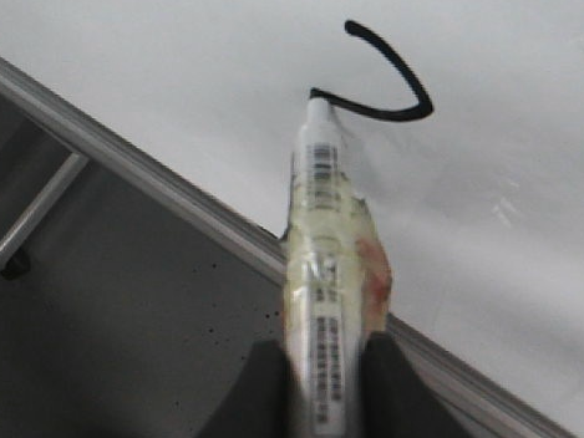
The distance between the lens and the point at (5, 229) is 116.5cm.
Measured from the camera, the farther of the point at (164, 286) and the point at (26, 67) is the point at (164, 286).
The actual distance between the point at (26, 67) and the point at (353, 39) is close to 15.2cm.
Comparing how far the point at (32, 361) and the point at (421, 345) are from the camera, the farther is the point at (32, 361).
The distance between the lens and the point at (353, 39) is 15.2cm.
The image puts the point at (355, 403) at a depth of 9.6cm.
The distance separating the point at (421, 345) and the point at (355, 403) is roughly 11.7cm.
